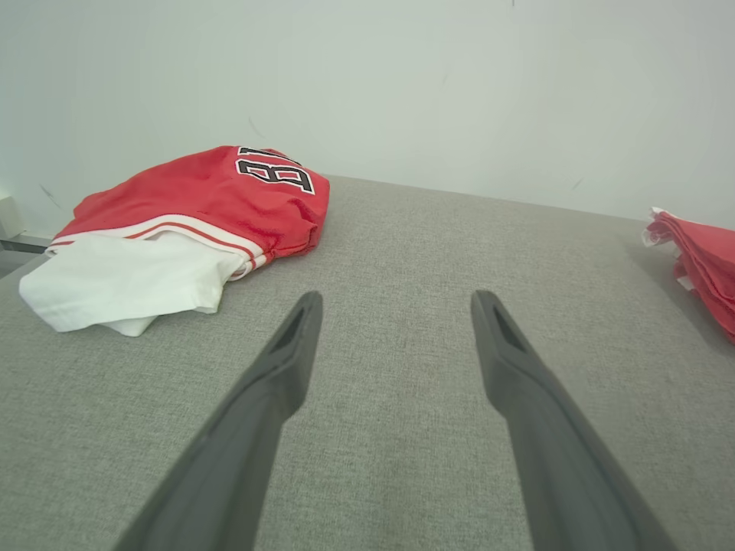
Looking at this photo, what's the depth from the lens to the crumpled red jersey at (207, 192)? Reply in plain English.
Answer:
0.311 m or so.
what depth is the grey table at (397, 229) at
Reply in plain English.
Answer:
Roughly 0.363 m.
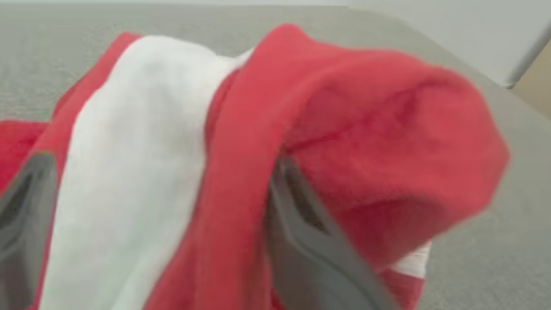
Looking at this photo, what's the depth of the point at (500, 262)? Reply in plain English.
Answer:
0.313 m or so.
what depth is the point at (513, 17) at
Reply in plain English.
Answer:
Roughly 1.154 m.
